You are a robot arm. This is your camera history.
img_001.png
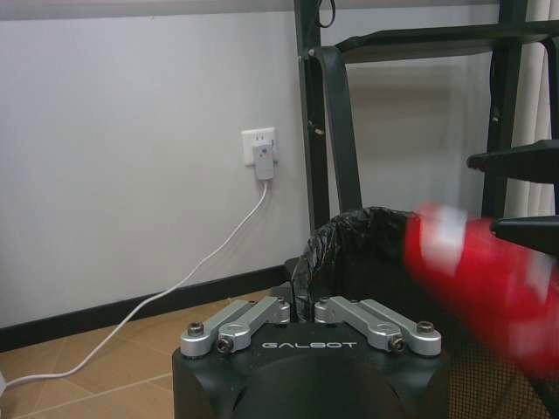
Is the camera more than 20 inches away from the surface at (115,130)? Yes
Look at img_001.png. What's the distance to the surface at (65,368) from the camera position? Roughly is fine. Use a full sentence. The camera is separated from the surface at (65,368) by 29 inches.
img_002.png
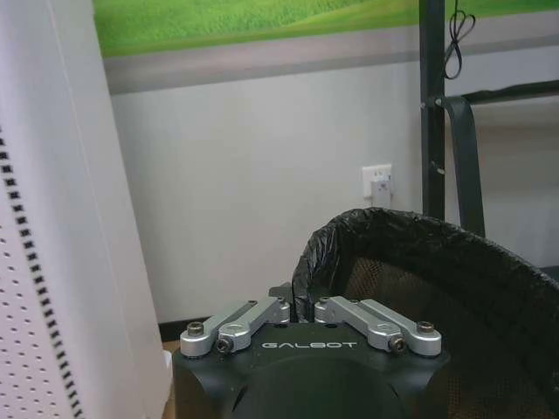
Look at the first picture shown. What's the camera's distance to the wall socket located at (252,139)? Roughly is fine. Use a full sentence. The distance from the camera to the wall socket located at (252,139) is 33 inches.
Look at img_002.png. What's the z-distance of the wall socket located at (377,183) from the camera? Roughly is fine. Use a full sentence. The wall socket located at (377,183) has a depth from the camera of 36 inches.
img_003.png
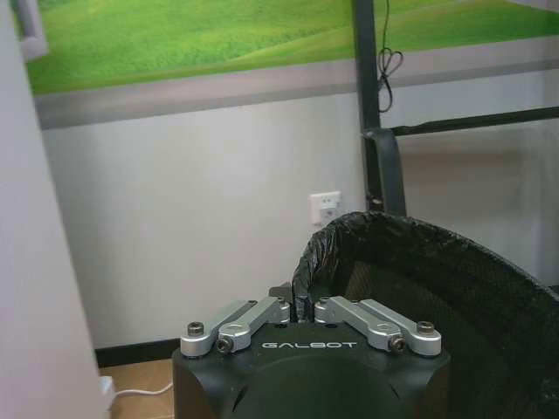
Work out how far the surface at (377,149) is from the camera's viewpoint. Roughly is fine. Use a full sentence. The camera sees the surface at (377,149) at a depth of 28 inches.
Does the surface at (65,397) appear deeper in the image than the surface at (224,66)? No
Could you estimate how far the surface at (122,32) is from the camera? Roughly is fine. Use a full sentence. From the viewpoint of this photo, the surface at (122,32) is 33 inches away.
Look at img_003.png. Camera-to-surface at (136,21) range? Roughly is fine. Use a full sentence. The camera is separated from the surface at (136,21) by 33 inches.
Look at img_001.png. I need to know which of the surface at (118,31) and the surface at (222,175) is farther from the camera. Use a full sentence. Between the surface at (118,31) and the surface at (222,175), the object deeper in the scene is the surface at (222,175).
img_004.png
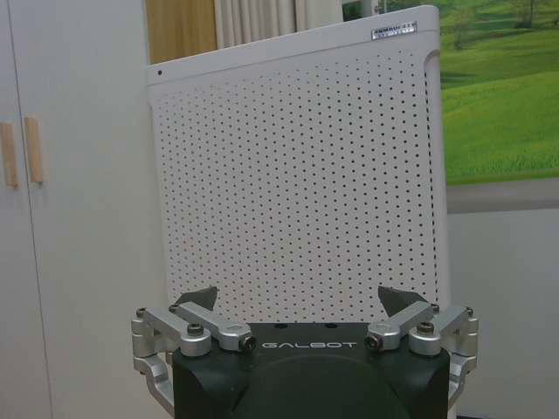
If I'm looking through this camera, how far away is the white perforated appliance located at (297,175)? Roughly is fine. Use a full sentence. From the lens, the white perforated appliance located at (297,175) is about 24 inches away.
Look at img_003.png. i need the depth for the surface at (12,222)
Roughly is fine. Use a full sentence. The depth at the surface at (12,222) is 21 inches.
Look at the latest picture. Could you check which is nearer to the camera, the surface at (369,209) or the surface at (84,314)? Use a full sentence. The surface at (369,209) and the surface at (84,314) differ in depth, and the closer of them is the surface at (369,209).
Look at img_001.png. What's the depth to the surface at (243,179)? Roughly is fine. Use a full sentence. The camera's distance to the surface at (243,179) comes out to 34 inches.
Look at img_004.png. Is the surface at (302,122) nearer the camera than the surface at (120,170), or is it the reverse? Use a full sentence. In the comparison between the surface at (302,122) and the surface at (120,170), the closer to the camera is the surface at (302,122).
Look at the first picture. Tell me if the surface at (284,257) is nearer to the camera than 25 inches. No
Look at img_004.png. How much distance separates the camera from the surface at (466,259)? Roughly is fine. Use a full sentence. The surface at (466,259) has a depth from the camera of 40 inches.
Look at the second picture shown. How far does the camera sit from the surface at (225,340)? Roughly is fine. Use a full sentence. The surface at (225,340) is at a depth of 5 inches.
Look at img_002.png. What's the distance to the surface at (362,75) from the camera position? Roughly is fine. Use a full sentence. The camera is separated from the surface at (362,75) by 34 inches.
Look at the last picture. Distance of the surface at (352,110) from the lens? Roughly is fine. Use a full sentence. The camera's distance to the surface at (352,110) comes out to 22 inches.
